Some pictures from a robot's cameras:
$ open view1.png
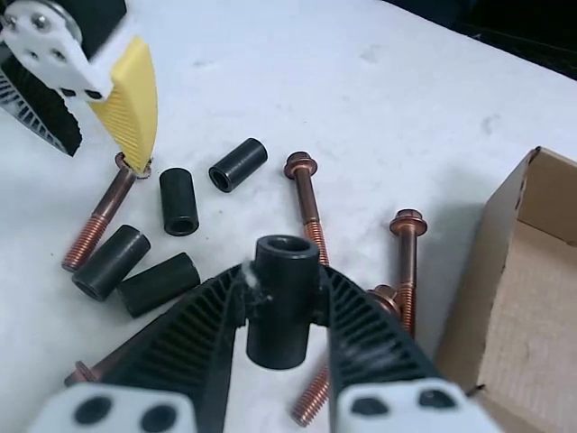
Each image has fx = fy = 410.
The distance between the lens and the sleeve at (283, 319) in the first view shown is 12.2cm.
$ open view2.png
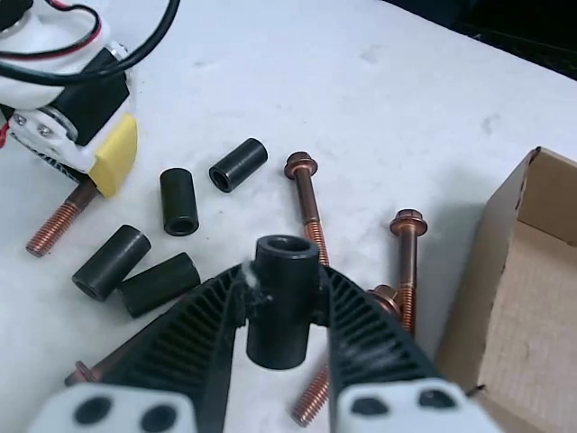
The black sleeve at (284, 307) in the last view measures 2.2cm across.
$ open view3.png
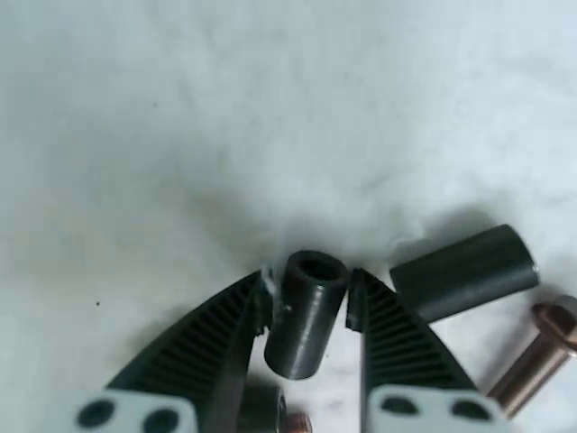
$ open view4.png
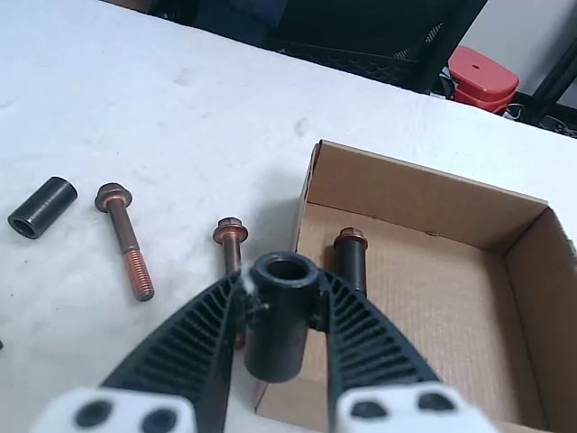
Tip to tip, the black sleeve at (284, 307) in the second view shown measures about 4.2cm.
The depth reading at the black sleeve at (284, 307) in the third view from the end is 12.3cm.
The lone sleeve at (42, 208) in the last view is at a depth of 25.3cm.
